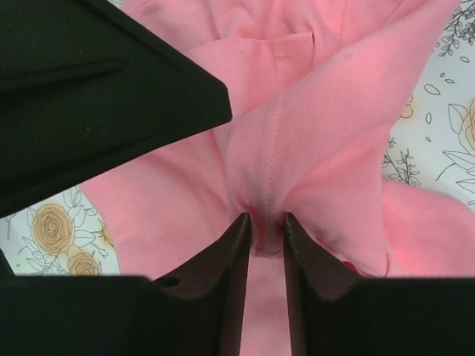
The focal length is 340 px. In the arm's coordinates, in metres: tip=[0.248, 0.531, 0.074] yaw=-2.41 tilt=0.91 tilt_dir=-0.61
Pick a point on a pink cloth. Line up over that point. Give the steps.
Pink cloth: pixel (318, 52)
Going straight down, the gripper lands at: (265, 219)
Error right in the picture ≈ 0.018 m
Error up in the picture ≈ 0.086 m
Picture right, in the arm's axes = (cos(yaw), sin(yaw)) = (cos(-2.41), sin(-2.41)) = (-0.744, -0.668)
Picture up, in the arm's axes = (-sin(yaw), cos(yaw)) = (0.668, -0.744)
Move = error right × picture right + error up × picture up = 0.018 × (-0.744, -0.668) + 0.086 × (0.668, -0.744) = (0.044, -0.076) m
New position = tip + move = (0.248, 0.531) + (0.044, -0.076) = (0.292, 0.455) m
Length of the move = √(0.044² + (-0.076)²) = 0.088 m
Lined up before the move (within 0.02 m)? 0.088 ≥ 0.02, so no
